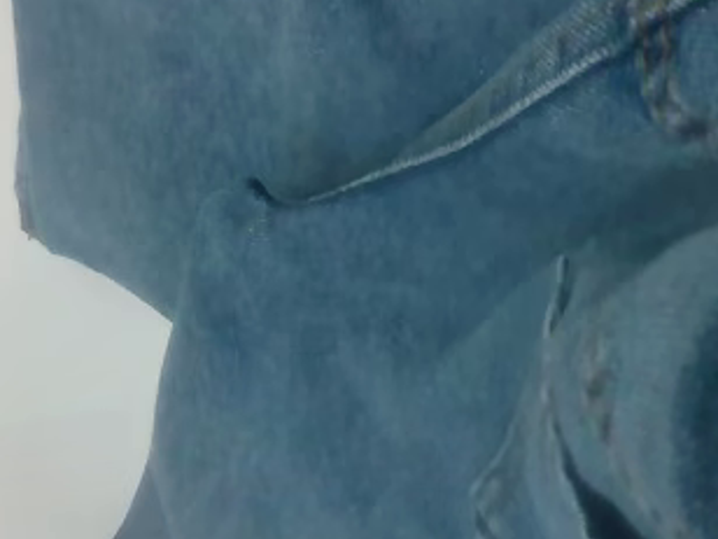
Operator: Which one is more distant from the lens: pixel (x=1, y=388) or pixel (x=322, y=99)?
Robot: Pixel (x=1, y=388) is the more distant one.
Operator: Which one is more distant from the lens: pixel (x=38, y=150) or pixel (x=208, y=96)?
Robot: Pixel (x=38, y=150) is the more distant one.
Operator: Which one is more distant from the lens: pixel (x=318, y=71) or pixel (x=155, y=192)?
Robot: Pixel (x=155, y=192) is the more distant one.
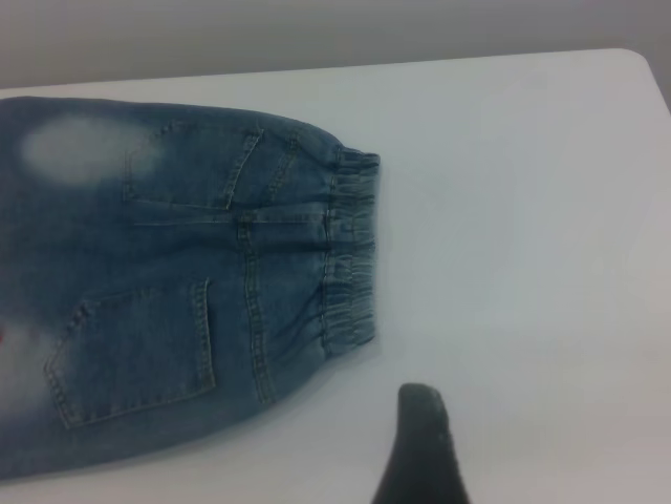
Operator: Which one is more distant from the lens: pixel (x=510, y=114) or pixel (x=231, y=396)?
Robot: Pixel (x=510, y=114) is the more distant one.
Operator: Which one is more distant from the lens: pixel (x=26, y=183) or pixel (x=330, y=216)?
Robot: Pixel (x=26, y=183) is the more distant one.
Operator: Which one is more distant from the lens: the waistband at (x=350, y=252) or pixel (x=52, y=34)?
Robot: Pixel (x=52, y=34) is the more distant one.
